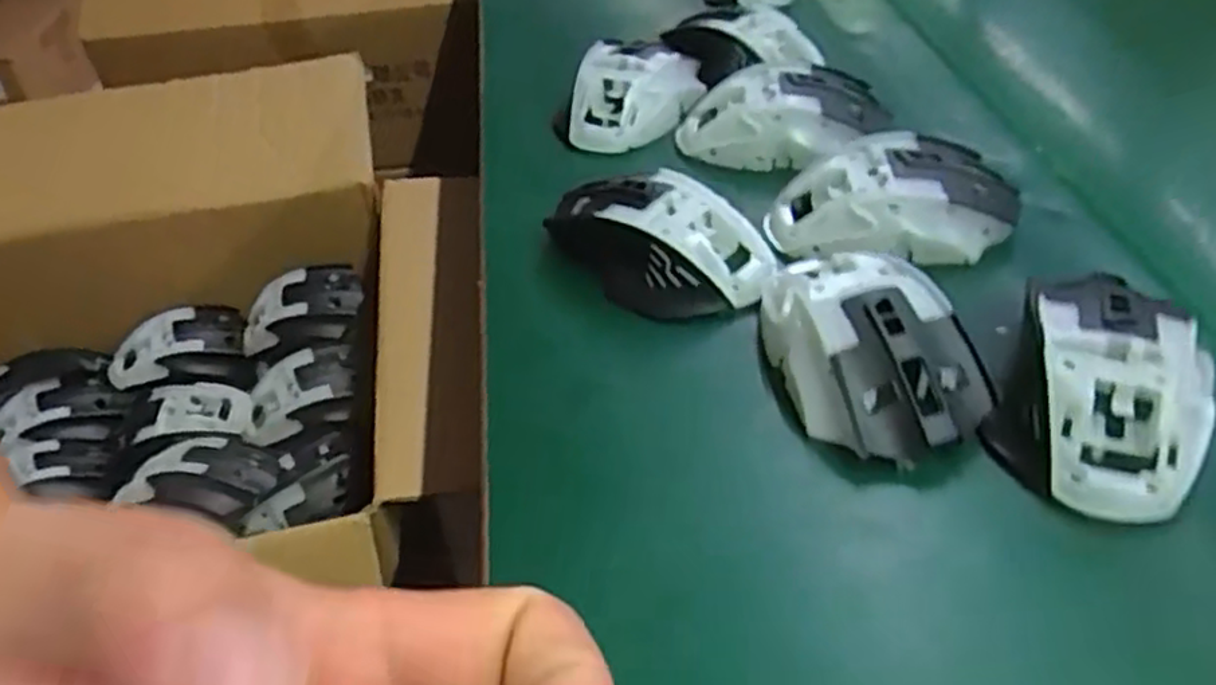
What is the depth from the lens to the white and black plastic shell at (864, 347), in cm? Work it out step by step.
Edge pixels: (804, 260), (912, 468)
Actual size parallel to the image plane ≈ 9.4 cm
Size in pixels = √((912 - 804)² + (468 - 260)²) = 234 px
Focal length ≈ 870 px
Distance from the camera = focal length × actual size / size in pixels = 870 × 9.4 / 234 = 34.9 cm
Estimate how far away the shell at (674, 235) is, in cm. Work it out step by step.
Edge pixels: (555, 244), (769, 245)
Actual size parallel to the image plane ≈ 10.0 cm
Size in pixels = √((769 - 555)² + (245 - 244)²) = 214 px
Distance from the camera = focal length × actual size / size in pixels = 870 × 10.0 / 214 = 40.7 cm
